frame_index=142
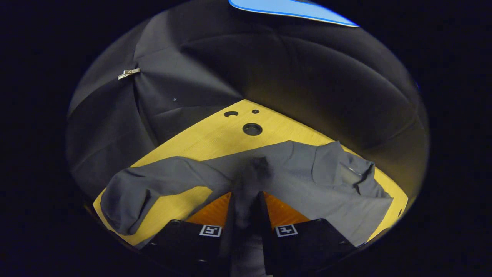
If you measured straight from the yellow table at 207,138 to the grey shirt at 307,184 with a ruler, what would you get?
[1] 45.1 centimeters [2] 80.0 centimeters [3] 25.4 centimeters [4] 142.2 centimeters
[3]
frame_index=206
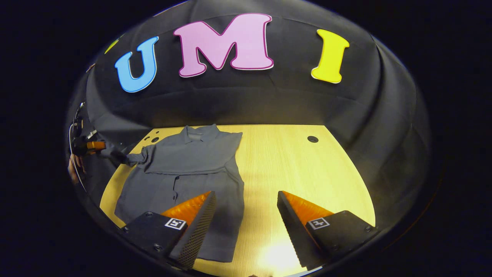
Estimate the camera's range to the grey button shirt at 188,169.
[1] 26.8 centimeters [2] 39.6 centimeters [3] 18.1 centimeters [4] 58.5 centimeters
[2]
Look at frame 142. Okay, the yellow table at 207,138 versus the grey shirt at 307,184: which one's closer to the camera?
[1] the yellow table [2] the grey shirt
[2]
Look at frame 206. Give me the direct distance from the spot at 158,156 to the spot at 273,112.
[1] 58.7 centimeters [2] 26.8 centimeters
[1]
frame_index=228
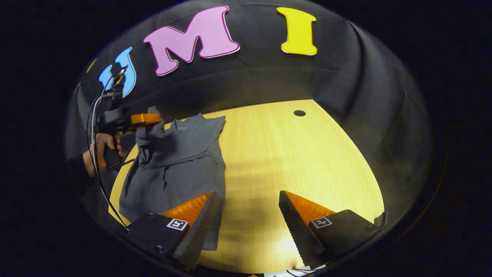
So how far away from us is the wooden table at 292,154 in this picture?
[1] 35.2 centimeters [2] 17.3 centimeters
[1]
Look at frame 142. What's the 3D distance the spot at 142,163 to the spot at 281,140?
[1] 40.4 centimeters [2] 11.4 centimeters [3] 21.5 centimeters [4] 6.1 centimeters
[1]
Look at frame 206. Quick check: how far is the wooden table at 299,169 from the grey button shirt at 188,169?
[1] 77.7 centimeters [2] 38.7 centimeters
[2]
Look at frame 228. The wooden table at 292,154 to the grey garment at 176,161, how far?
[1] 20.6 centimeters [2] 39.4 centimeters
[2]
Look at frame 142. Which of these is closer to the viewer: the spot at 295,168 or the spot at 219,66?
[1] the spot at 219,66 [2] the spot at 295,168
[2]
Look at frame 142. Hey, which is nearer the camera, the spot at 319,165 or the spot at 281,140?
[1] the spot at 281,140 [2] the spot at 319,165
[2]
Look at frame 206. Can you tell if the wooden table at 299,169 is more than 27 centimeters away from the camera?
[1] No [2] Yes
[2]
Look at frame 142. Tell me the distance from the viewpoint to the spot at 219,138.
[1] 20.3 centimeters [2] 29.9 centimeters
[2]
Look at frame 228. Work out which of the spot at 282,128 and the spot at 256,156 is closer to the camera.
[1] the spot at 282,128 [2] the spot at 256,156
[2]
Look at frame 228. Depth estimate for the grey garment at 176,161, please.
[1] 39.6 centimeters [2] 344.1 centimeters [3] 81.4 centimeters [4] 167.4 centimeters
[1]
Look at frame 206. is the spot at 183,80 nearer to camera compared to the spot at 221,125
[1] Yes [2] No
[1]
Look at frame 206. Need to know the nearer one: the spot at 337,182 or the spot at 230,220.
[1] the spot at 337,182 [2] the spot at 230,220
[2]
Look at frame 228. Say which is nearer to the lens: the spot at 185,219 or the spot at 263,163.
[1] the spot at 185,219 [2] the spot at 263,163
[1]
